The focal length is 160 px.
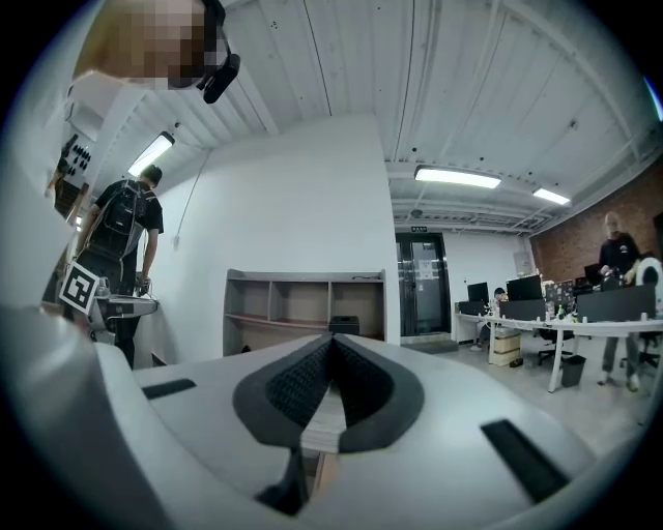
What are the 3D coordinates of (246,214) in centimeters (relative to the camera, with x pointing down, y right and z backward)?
(-35.3, -67.5, -108.4)

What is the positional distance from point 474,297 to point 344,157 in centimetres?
349.9

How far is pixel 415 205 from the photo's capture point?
8.238 ft

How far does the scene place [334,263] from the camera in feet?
2.930

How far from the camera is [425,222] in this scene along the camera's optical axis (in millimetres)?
3305

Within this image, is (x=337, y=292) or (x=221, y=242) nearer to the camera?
(x=337, y=292)

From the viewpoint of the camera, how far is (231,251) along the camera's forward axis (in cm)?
102.6

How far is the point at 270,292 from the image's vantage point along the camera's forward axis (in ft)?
2.534

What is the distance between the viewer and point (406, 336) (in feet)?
10.733

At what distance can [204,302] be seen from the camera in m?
0.968

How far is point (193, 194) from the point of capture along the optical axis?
131.6 centimetres

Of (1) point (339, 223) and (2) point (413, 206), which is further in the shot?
(2) point (413, 206)

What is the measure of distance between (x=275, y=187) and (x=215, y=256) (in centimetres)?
69.8

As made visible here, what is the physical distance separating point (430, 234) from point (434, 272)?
3.357 ft

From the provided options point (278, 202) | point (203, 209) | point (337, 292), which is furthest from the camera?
point (203, 209)

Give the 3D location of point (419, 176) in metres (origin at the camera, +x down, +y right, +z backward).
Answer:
(-0.961, 0.959, -1.536)

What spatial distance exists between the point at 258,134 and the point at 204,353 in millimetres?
2190

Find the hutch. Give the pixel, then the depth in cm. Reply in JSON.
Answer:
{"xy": [301, 305], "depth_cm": 86.5}
